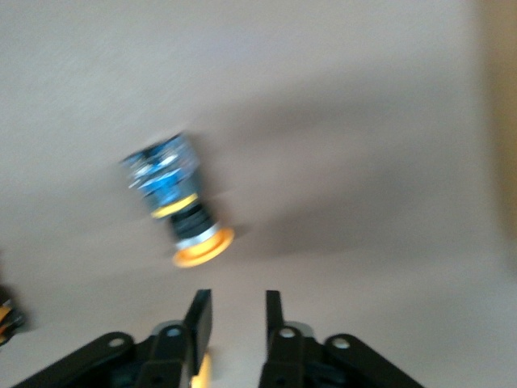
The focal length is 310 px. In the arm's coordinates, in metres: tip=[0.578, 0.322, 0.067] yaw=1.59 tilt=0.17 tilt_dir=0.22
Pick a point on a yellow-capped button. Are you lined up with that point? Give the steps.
Yellow-capped button: pixel (174, 206)
Where the gripper would land: (241, 248)
Offset right in the image ≈ -0.041 m
Offset up in the image ≈ 0.040 m
Image right, in the arm's axes = (cos(yaw), sin(yaw)) = (cos(1.59), sin(1.59)) = (-0.019, 1.000)
Image up, in the arm's axes = (-sin(yaw), cos(yaw)) = (-1.000, -0.019)
Move = offset right × image right + offset up × image up = -0.041 × (-0.019, 1.000) + 0.040 × (-1.000, -0.019) = (-0.039, -0.042) m
Goal = tip + move = (0.578, 0.322) + (-0.039, -0.042) = (0.539, 0.280) m
Distance to move = √((-0.039)² + (-0.042)²) = 0.057 m
Lined up (within 0.02 m)? 0.057 ≥ 0.02, so no
